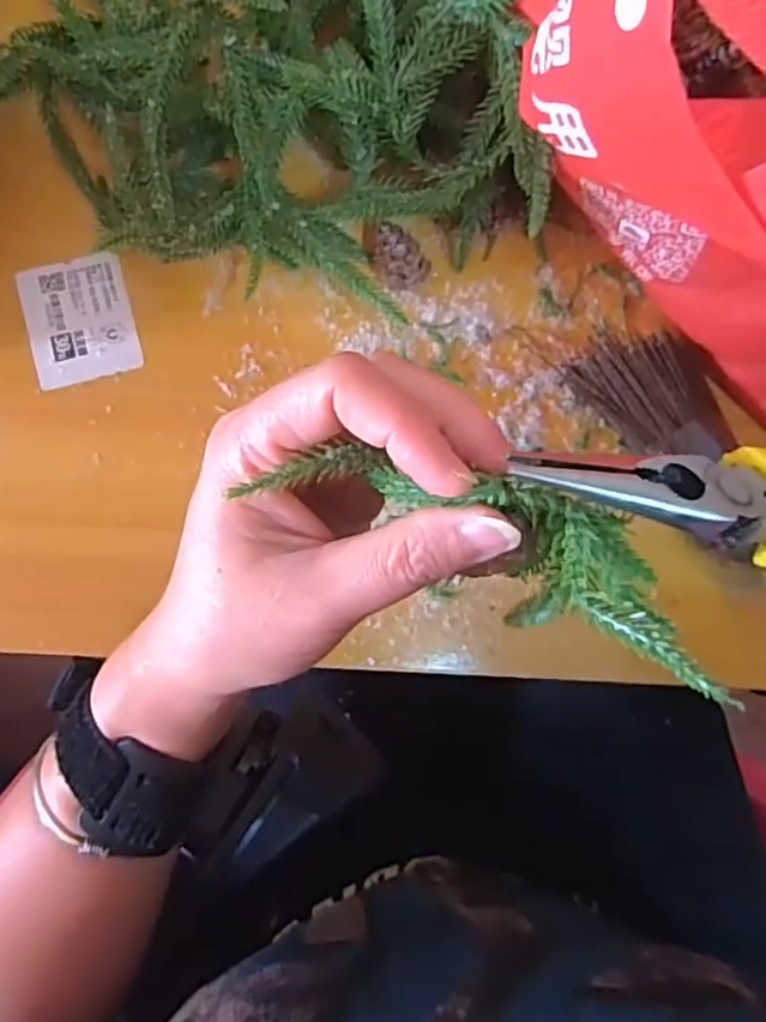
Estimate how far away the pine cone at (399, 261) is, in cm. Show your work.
Opposite edges: (399, 225), (399, 291)
True size ≈ 3.2 cm
Size in the image = 291 - 225 = 66 px
Focal length ≈ 730 px
Depth = focal length · true size / size in the image = 730 · 3.2 / 66 = 35.4 cm
